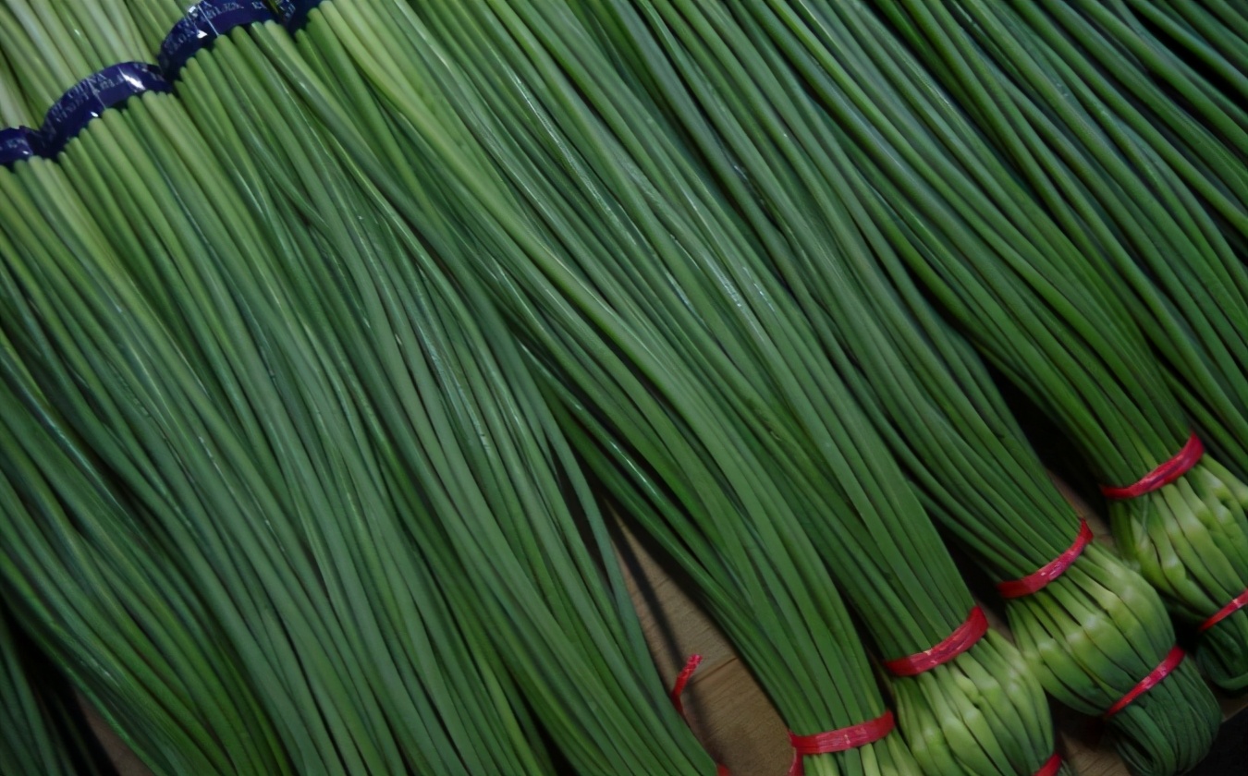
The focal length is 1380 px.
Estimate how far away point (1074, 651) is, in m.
0.546
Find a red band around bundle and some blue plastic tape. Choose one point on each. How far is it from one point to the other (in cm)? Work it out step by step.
Red band around bundle: at (942, 648), depth ~ 54.0 cm
Blue plastic tape: at (96, 102), depth ~ 53.7 cm
Difference in the image plane ~ 39.2 cm
Depth difference = 54.0 - 53.7 = 0.3 cm
Total distance = sqrt(difference in the image plane**2 + depth difference**2) = sqrt(39.2**2 + 0.3**2) = 39.2 cm
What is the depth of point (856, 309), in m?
0.541
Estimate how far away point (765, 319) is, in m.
0.528
